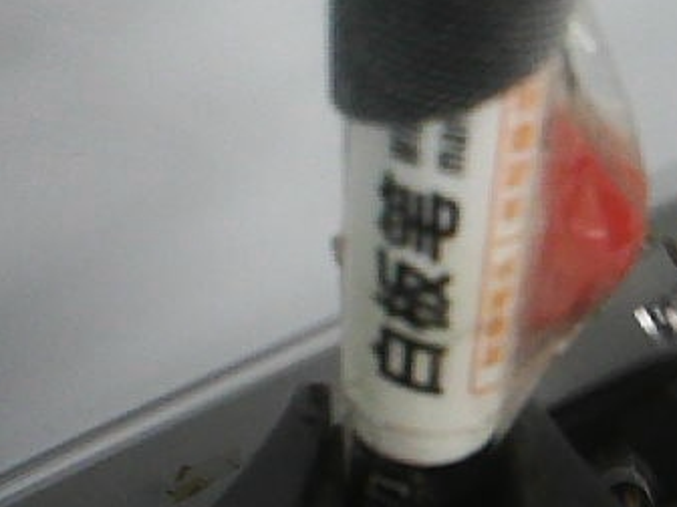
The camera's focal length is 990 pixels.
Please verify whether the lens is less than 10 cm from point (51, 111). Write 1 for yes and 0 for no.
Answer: 0
